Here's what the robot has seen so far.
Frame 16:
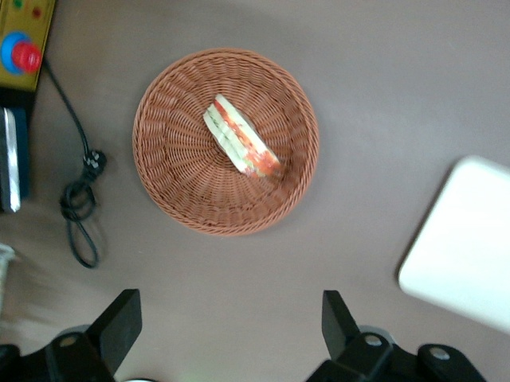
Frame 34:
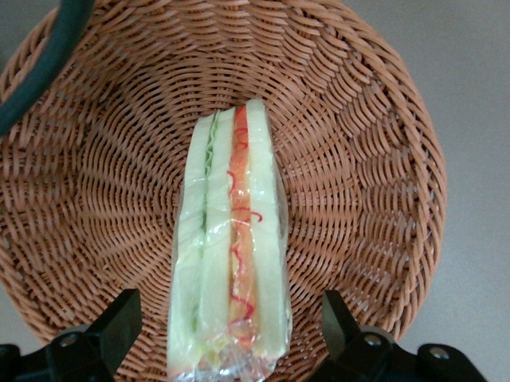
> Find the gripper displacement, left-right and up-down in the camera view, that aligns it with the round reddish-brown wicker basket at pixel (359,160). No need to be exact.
84 millimeters to the right; 67 millimeters up
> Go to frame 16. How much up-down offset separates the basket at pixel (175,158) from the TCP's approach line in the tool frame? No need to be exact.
52 millimeters up
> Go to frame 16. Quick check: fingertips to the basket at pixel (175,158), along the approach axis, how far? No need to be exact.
Approximately 384 millimeters
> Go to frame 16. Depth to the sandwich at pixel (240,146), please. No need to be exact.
Approximately 421 millimeters
